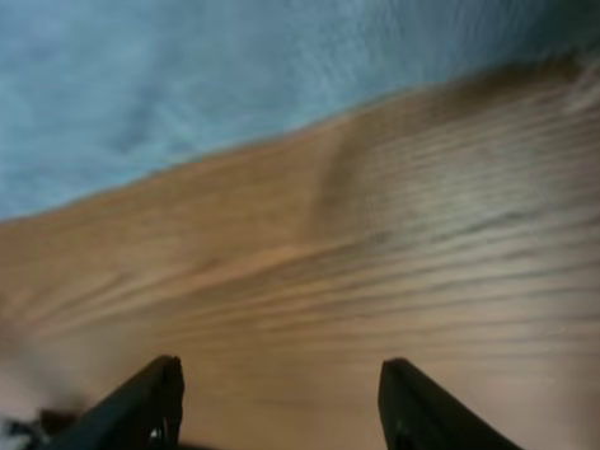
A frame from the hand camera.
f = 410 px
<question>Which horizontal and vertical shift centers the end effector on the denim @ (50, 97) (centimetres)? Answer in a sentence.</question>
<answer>For the TCP to aim directly at the denim @ (50, 97), the required in-plane correction is 10.0 centimeters to the left and 4.9 centimeters up.</answer>
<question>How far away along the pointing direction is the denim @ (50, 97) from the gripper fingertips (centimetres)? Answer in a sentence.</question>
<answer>Counting only the direction the gripper points, the denim @ (50, 97) is ahead of the jaw tips by 11.2 centimeters.</answer>
